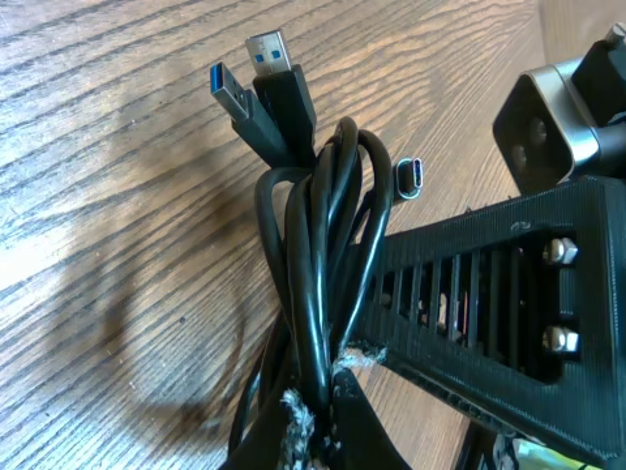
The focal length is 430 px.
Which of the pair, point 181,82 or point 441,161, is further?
point 441,161

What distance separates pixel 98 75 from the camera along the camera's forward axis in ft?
0.468

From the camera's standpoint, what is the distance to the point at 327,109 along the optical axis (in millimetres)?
241

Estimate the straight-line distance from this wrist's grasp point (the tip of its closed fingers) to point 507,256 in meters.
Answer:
0.055

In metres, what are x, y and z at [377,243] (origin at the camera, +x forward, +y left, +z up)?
(0.101, -0.015, -0.002)

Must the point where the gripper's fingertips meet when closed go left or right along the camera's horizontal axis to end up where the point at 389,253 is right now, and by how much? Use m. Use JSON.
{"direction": "right", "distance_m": 0.017}

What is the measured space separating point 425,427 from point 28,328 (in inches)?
11.92

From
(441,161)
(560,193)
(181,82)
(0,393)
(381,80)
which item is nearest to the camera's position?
(560,193)

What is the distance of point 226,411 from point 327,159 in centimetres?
12.6

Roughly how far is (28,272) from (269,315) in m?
0.103

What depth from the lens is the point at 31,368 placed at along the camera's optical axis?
0.416 ft

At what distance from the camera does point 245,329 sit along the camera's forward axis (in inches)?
7.57

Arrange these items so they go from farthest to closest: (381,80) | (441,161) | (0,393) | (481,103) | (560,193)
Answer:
(481,103), (441,161), (381,80), (0,393), (560,193)

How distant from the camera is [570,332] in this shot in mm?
91

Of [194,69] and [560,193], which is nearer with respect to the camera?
[560,193]

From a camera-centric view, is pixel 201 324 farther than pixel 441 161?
No

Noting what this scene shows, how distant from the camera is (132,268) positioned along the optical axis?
151 mm

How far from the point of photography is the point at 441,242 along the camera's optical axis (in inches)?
4.21

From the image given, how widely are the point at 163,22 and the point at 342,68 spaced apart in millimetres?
119

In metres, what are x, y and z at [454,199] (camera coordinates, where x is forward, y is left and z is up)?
(0.392, -0.132, 0.034)

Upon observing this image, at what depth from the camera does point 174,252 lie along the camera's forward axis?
6.46 inches

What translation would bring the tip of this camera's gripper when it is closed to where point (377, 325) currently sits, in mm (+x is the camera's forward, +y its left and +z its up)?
(9, -14, 12)

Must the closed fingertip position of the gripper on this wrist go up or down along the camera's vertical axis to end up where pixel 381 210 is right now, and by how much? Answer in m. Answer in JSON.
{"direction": "up", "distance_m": 0.040}

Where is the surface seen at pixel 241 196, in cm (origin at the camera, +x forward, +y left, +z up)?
(19.1, 3.2, 1.7)

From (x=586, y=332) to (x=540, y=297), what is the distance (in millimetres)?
13

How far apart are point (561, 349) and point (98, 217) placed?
13.9 centimetres

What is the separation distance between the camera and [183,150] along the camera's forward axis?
16.8cm
